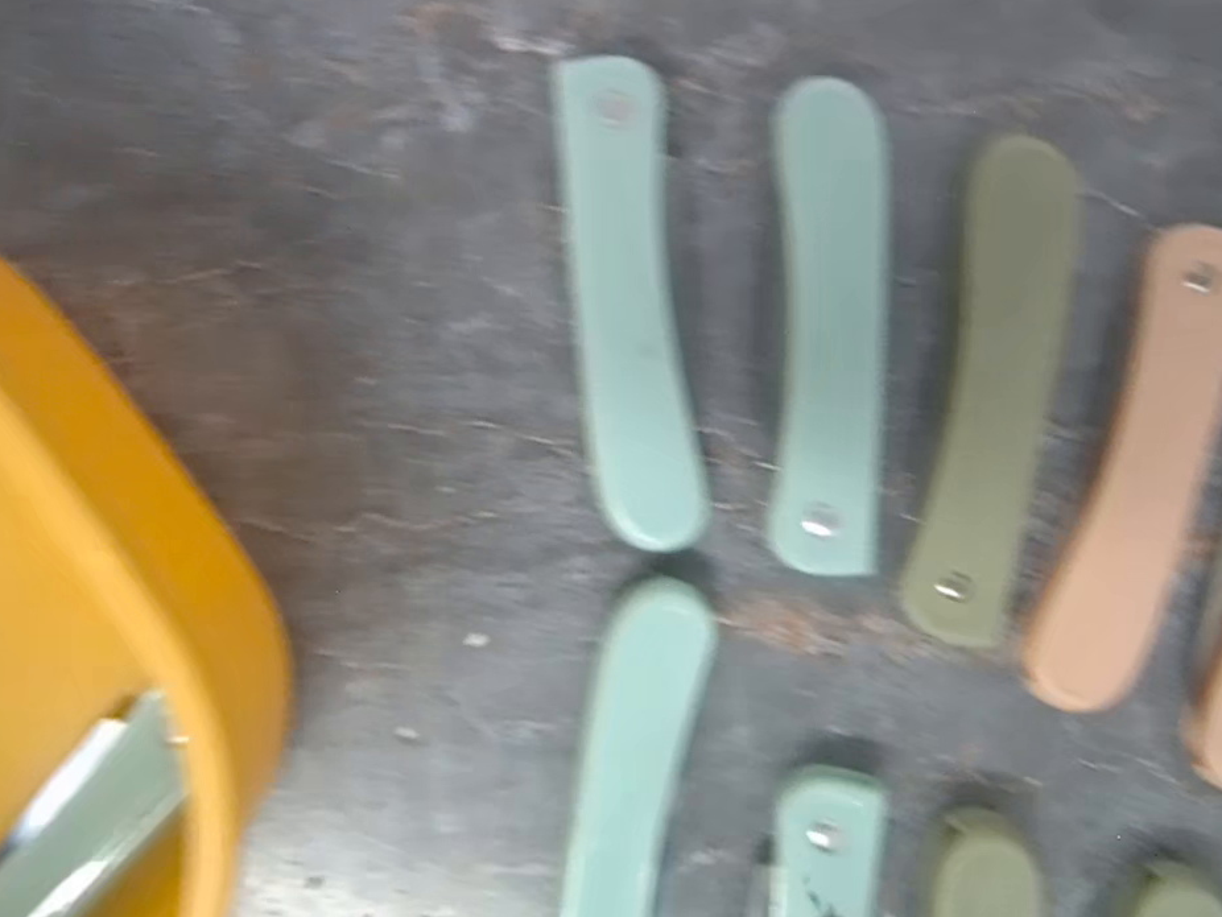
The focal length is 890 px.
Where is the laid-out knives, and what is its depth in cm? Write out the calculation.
Location: (1138, 458)
Edge pixels: (1068, 710), (1219, 230)
Size in the image = √((1219 - 1068)² + (710 - 230)²) = 503 px
Actual size ≈ 10.1 cm
Depth = focal length · actual size / size in the image = 890 · 10.1 / 503 = 17.9 cm
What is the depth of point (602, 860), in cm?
19.2
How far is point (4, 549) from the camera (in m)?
0.20
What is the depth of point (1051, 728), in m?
0.20
